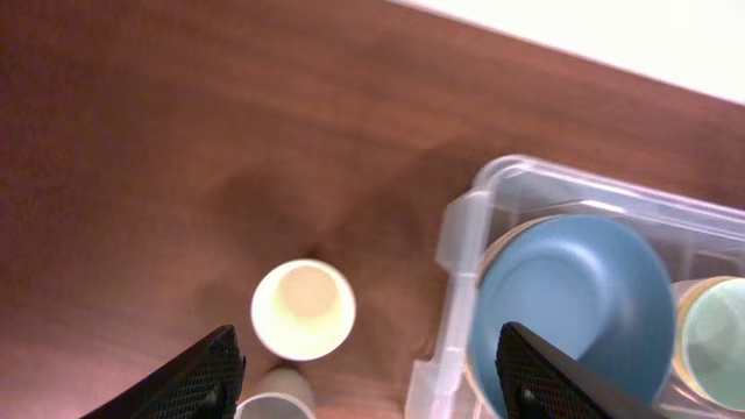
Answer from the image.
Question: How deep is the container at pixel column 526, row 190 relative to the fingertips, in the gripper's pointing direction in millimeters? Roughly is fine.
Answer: 220 mm

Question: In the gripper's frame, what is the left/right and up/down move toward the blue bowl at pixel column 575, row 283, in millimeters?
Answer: 202 mm to the right and 159 mm down

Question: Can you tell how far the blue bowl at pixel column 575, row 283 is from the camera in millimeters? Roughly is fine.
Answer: 376 mm

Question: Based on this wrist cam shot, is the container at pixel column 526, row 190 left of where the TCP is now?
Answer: nope

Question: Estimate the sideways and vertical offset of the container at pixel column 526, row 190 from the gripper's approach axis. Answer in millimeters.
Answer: 128 mm to the right and 51 mm down

